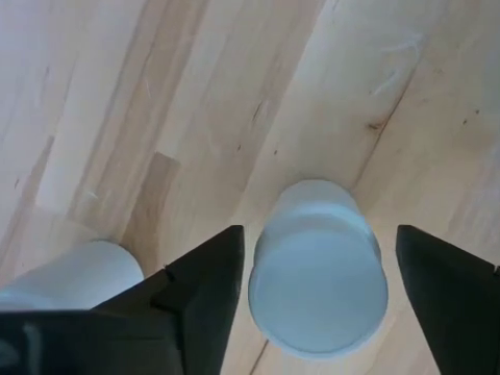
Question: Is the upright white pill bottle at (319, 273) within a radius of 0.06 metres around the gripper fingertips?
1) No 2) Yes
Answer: 2)

